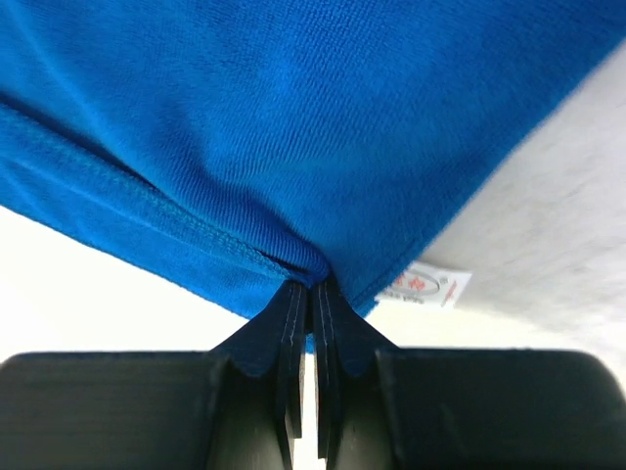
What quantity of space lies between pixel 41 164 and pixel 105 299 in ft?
0.300

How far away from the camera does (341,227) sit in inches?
5.33

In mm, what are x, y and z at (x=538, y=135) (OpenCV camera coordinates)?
(62, -27, 104)

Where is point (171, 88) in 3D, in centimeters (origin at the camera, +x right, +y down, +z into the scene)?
(-4.4, -4.6, 12.1)

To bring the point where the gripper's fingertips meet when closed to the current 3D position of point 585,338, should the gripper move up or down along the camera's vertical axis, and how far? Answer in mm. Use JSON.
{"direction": "down", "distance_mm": 20}

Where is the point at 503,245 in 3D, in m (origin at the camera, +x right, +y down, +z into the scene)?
(0.064, 0.004, 0.127)

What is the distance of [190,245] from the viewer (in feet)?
0.520

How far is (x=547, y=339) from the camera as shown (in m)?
0.146

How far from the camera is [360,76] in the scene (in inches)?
4.11

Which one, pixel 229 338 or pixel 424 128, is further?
pixel 424 128

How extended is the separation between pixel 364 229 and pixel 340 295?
0.026 metres

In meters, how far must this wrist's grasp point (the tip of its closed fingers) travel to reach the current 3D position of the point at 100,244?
0.104

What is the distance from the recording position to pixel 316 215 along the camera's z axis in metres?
0.135

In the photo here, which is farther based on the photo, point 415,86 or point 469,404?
point 415,86

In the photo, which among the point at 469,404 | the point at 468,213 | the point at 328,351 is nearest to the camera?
the point at 469,404

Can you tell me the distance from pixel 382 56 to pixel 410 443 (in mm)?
95

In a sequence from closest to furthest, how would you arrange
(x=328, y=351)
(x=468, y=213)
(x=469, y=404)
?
(x=469, y=404) < (x=328, y=351) < (x=468, y=213)

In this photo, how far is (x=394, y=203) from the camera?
0.126m

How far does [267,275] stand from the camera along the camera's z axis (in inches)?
6.04

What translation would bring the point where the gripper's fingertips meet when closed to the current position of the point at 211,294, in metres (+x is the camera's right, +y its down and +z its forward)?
(-0.043, 0.009, 0.030)

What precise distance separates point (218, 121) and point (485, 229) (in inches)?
3.69

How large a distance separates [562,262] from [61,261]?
234mm

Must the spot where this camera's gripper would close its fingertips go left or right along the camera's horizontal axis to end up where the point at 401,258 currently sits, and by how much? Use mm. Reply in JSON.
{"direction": "right", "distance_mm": 35}

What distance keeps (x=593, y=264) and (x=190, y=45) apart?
14.2 centimetres

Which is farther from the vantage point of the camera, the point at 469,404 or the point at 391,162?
the point at 391,162

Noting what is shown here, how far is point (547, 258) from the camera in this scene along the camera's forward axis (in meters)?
0.126

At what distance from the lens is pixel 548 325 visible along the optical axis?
142 millimetres
